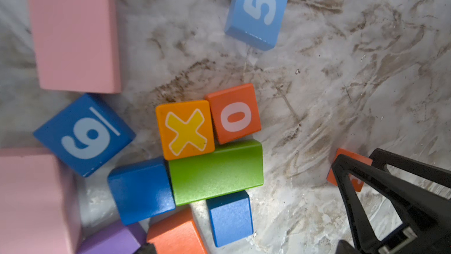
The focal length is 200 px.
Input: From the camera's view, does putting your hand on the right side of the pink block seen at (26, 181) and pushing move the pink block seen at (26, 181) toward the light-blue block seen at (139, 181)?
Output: no
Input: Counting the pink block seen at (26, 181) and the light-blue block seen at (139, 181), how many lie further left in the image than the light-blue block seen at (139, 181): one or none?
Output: one
